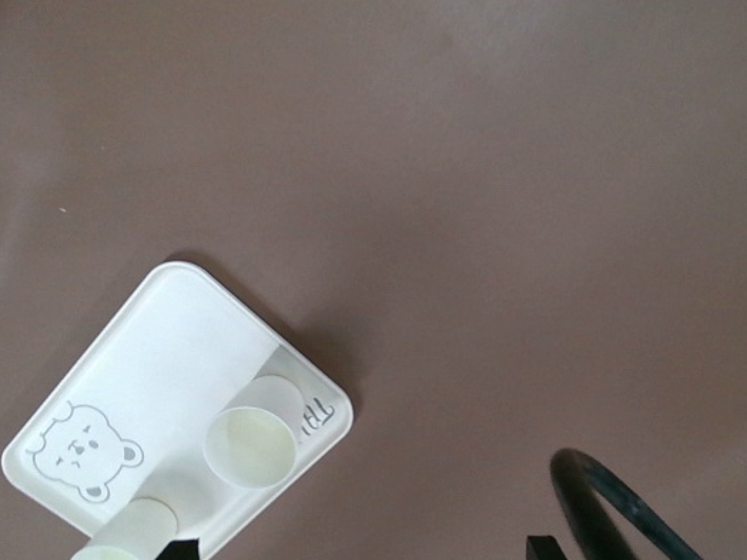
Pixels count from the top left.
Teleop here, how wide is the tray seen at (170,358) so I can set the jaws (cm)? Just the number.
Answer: 22.2
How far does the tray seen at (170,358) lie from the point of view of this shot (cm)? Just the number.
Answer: 49.6
